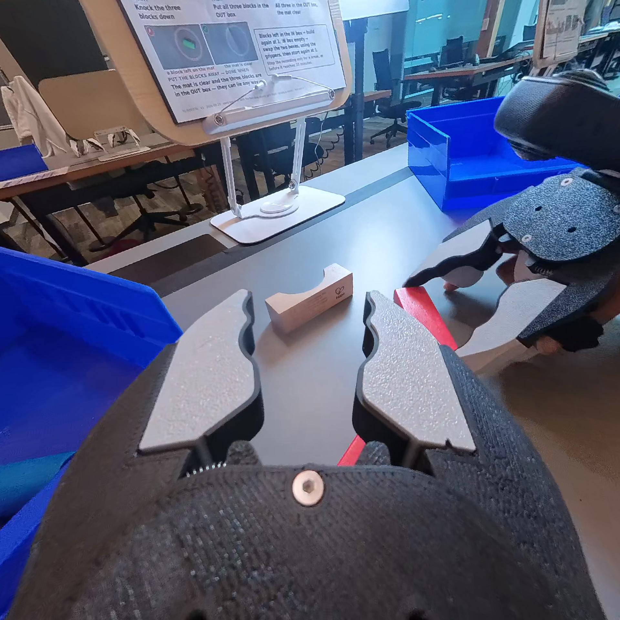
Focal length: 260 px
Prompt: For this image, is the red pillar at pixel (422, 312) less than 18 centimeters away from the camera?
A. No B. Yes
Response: A

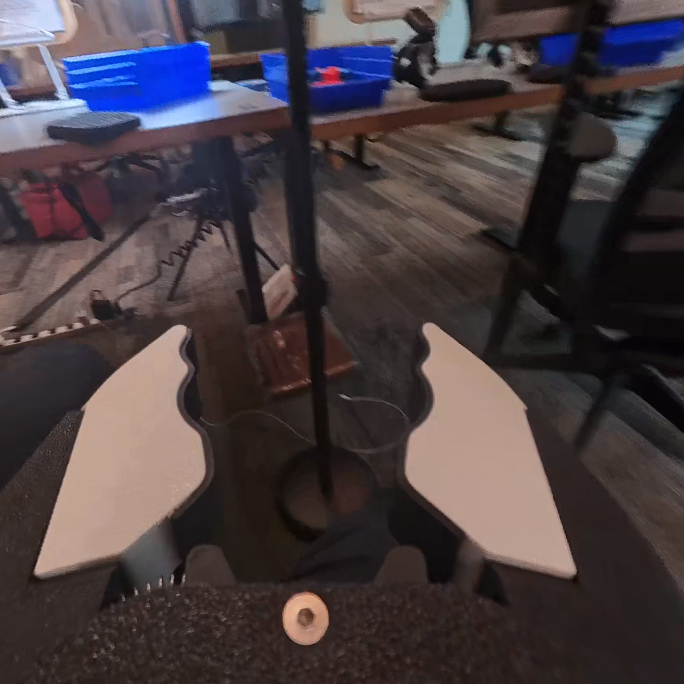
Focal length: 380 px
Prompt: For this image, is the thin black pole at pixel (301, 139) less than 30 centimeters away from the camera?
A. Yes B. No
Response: B

